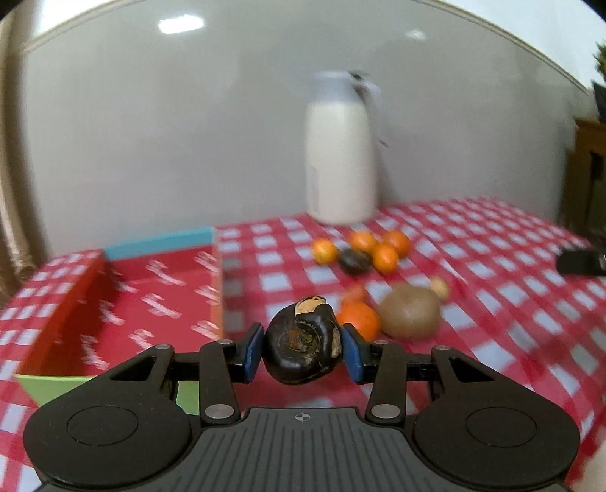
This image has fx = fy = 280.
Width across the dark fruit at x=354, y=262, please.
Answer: About 0.039 meters
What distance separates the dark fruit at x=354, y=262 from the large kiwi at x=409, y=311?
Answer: About 0.121 meters
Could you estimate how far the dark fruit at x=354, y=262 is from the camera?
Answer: About 0.325 meters
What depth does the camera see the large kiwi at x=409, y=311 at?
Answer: About 0.213 meters
